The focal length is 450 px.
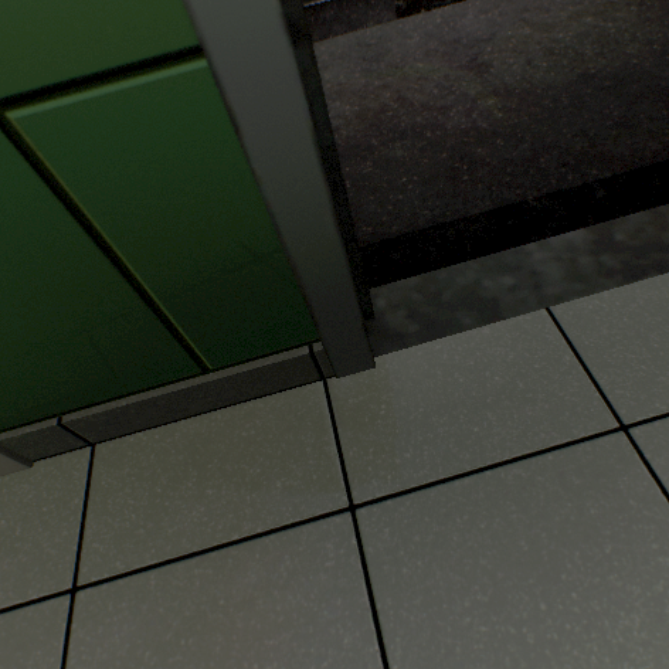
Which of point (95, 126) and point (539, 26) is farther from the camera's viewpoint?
point (539, 26)

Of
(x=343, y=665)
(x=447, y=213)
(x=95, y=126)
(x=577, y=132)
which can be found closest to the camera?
(x=95, y=126)

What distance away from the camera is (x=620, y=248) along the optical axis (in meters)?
1.00

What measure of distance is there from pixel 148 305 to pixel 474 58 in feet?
5.13

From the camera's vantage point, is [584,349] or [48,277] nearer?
[48,277]

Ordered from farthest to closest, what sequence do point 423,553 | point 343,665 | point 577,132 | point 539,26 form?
1. point 539,26
2. point 577,132
3. point 423,553
4. point 343,665

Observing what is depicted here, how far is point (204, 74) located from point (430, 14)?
1913 mm

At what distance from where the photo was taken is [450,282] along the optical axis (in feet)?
3.44

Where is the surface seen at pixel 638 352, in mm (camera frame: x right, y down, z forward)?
(595, 36, 833)

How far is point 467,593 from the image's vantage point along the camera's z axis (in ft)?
2.15

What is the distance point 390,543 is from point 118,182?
0.65m

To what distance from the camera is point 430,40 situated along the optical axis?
1.85 metres

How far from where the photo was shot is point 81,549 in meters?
0.85

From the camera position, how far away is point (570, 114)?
1.36 m

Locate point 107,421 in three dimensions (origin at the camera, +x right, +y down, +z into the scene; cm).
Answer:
(-45, 18, 93)

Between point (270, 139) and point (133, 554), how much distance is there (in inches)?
28.7

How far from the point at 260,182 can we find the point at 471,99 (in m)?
1.22

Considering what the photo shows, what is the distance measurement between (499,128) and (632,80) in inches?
18.3

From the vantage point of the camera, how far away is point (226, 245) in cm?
69

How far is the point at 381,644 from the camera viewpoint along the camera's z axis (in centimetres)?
64

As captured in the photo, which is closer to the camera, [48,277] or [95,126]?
[95,126]

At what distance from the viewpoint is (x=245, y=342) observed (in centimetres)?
86

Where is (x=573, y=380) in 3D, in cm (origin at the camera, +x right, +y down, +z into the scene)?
(46, 9, 83)
